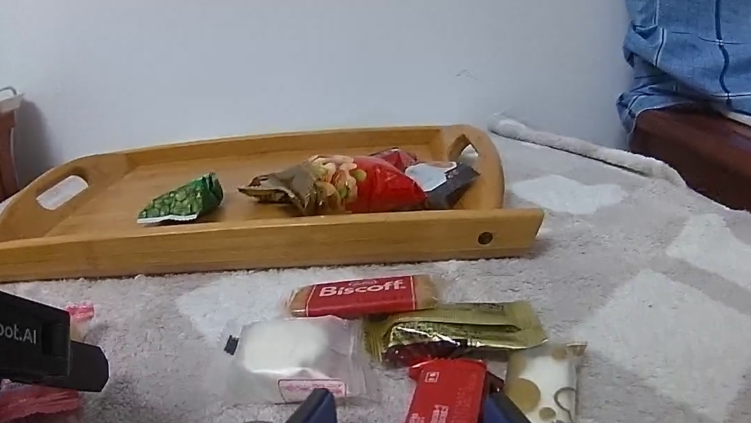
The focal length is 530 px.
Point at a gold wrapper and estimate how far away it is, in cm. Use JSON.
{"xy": [456, 333], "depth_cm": 21.1}
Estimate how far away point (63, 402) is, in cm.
17.9
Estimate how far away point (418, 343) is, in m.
0.210
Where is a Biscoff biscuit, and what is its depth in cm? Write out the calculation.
Location: (365, 294)
Edge pixels: (286, 306), (436, 291)
Size in pixels = √((436 − 286)² + (306 − 291)²) = 151 px
Actual size ≈ 6.7 cm
Depth = focal length × actual size ÷ size in pixels = 530 × 6.7 ÷ 151 = 23.5 cm
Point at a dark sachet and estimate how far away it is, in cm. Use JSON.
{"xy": [442, 178], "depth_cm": 32.6}
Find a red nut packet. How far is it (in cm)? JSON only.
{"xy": [358, 185], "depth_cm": 29.3}
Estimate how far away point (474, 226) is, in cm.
27.1
